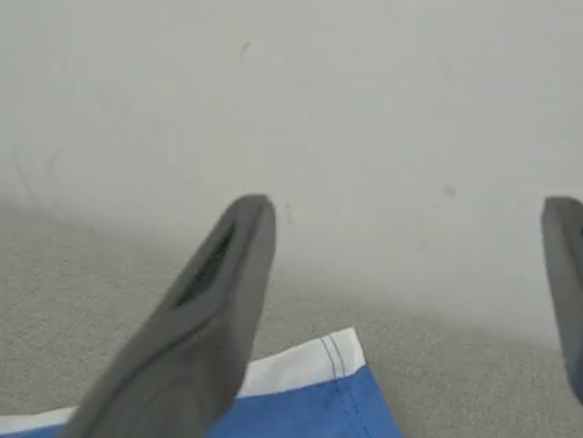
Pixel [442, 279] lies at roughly 46.6 cm from the camera.
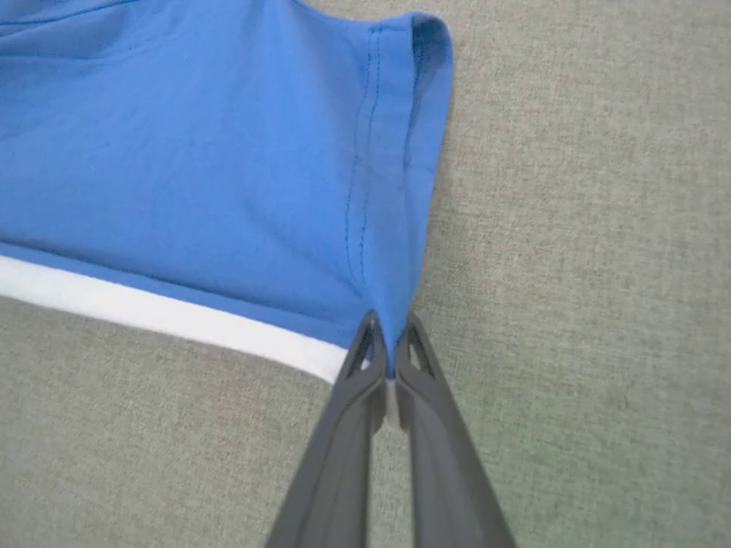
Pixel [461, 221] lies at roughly 14.2 cm from the camera.
